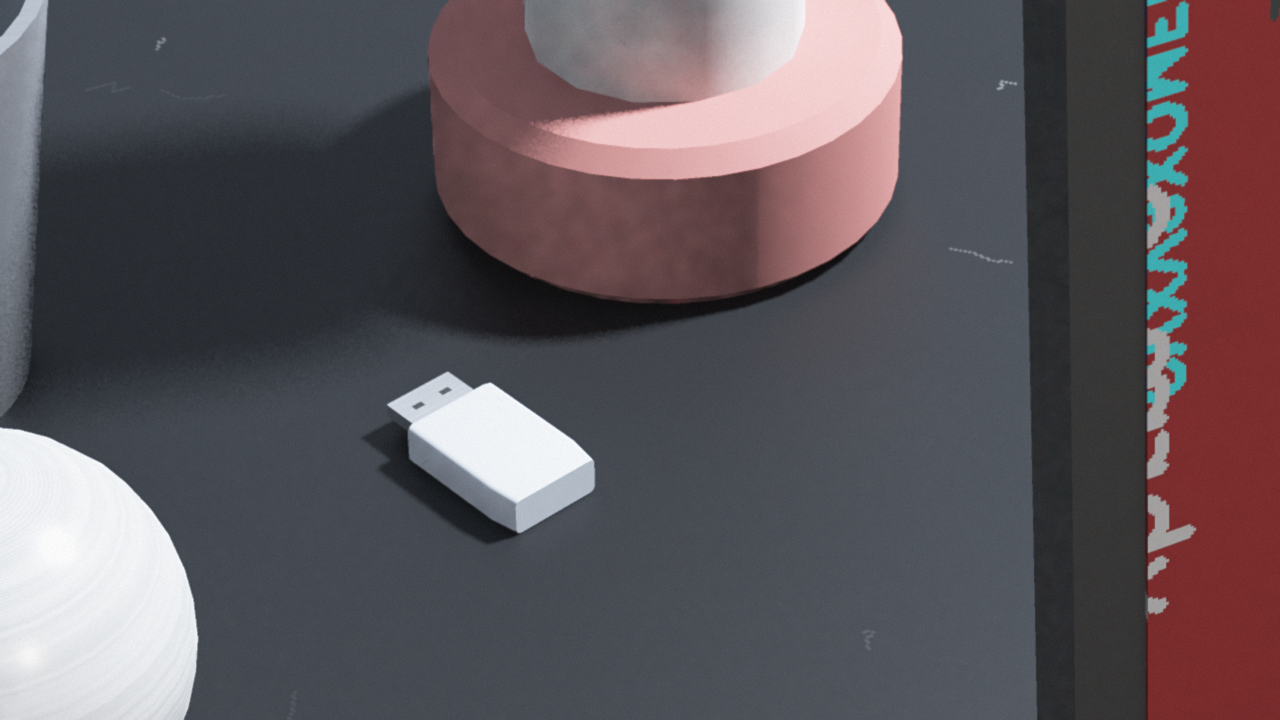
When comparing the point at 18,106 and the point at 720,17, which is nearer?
the point at 18,106

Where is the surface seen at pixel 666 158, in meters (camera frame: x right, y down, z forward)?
(0.005, -0.036, 0.649)

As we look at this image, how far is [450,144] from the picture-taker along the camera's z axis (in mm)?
675

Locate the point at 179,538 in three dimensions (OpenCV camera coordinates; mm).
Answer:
(-79, 31, 619)

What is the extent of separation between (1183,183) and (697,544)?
0.861ft

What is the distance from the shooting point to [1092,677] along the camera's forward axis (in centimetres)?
38.8

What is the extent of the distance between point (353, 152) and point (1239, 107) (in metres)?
0.371

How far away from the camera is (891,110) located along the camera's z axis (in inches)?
26.61

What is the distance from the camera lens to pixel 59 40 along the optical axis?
74.7cm

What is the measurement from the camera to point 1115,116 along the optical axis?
355mm

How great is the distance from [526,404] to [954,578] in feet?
0.290

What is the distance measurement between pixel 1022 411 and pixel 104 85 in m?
0.209

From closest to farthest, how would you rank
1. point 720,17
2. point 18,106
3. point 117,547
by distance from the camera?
1. point 117,547
2. point 18,106
3. point 720,17

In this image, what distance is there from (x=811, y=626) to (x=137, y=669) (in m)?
0.124

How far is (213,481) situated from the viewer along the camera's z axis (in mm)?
631

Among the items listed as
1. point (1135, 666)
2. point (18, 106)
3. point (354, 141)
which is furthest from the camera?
point (354, 141)

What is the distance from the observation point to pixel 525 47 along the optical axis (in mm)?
677

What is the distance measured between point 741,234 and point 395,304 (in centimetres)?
6.7

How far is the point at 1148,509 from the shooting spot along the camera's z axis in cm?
38.0

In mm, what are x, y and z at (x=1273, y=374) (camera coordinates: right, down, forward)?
(67, 2, 380)

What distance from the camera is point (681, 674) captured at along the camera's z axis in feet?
1.936

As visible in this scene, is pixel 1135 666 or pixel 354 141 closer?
pixel 1135 666
